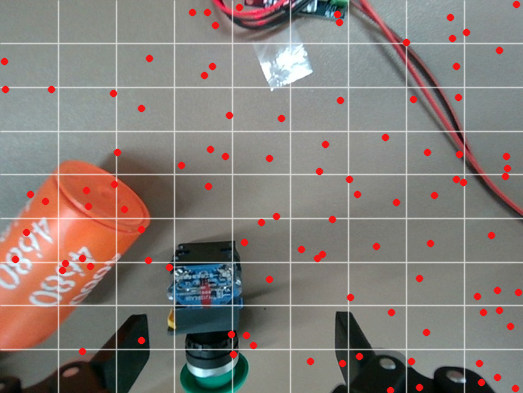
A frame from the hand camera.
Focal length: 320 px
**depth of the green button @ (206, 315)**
Close to 16.0 cm.

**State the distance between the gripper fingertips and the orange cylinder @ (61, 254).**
The orange cylinder @ (61, 254) is 9.0 cm away.

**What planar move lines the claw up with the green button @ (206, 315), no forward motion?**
Jog 1.9 cm to the left and 0.4 cm up.

